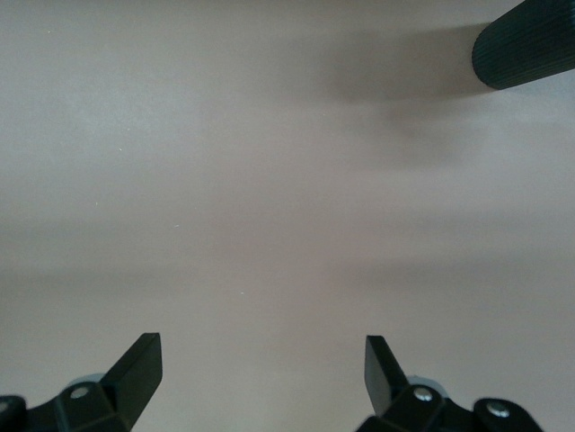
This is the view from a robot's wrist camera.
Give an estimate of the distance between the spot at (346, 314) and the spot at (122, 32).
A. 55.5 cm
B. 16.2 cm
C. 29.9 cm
A
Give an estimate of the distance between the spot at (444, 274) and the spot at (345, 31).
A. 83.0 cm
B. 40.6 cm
B
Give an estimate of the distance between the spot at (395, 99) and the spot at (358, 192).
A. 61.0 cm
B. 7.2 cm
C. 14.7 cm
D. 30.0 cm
C
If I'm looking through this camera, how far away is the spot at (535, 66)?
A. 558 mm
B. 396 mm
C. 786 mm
B
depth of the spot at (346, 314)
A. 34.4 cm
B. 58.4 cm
B
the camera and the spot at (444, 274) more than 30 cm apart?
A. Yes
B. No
A
